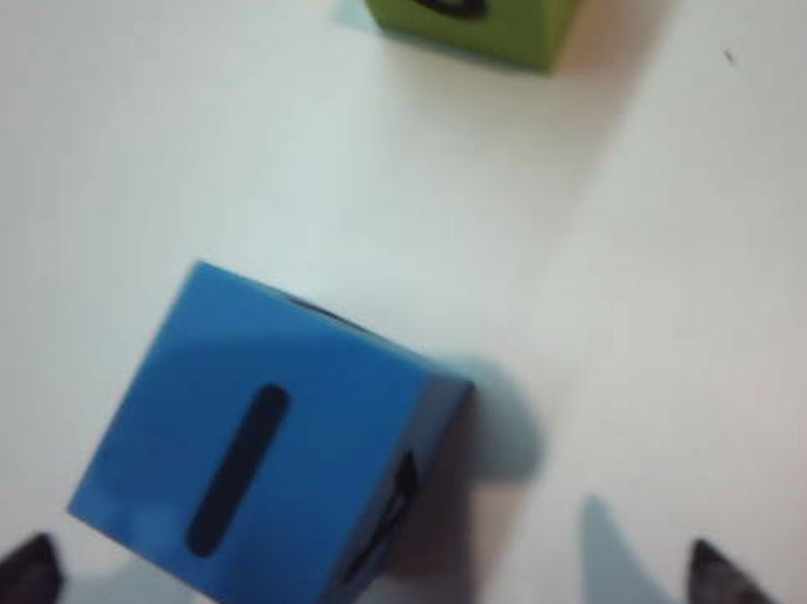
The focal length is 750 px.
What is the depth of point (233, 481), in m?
0.13
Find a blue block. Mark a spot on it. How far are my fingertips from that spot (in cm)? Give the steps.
Where the fingertips would meet: pixel (367, 565), depth ≈ 9.5 cm
Blue block: pixel (270, 451), depth ≈ 13.0 cm
Forward = object depth - fingertip depth = 13.0 - 9.5 = 3.5 cm
Right of the fingertips ≈ -2.0 cm
Down from the fingertips ≈ -0.5 cm
Distance = √(forward² + right² + down²) = √(3.5² + (-2.0)² + (-0.5)²) = 4.1 cm
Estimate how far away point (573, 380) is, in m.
0.17
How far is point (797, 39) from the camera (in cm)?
17.6
